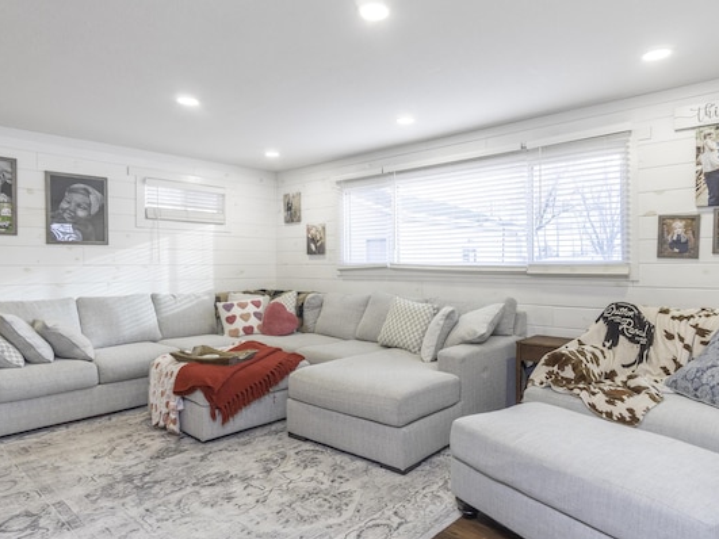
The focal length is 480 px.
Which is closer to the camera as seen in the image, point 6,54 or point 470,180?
point 6,54

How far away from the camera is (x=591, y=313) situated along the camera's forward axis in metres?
3.42

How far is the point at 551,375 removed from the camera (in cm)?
263

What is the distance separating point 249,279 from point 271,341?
156cm

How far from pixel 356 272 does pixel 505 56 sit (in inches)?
115

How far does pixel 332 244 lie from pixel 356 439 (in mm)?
2848

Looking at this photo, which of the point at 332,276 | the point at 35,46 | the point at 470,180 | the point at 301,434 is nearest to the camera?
the point at 35,46

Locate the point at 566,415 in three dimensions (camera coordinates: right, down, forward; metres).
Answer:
(0.97, 0.68, 2.21)

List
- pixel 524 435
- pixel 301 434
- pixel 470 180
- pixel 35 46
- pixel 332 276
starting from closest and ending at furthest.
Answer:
pixel 524 435 < pixel 35 46 < pixel 301 434 < pixel 470 180 < pixel 332 276

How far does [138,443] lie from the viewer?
127 inches

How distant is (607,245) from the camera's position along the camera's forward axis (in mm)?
3363

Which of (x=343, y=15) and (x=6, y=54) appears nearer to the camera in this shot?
(x=343, y=15)

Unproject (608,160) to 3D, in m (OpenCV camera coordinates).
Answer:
(1.78, -0.78, 3.36)

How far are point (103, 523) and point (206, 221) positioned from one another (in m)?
3.61

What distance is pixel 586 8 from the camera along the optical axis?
84.1 inches

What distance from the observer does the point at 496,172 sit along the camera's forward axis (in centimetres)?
398

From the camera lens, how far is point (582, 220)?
11.4 ft

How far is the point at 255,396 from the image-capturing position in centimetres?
336

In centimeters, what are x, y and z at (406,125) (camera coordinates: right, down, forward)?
(40, -119, 398)

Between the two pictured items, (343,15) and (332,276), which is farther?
(332,276)

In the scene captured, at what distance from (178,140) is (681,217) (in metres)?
4.13

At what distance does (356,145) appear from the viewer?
185 inches

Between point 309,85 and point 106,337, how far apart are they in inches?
110
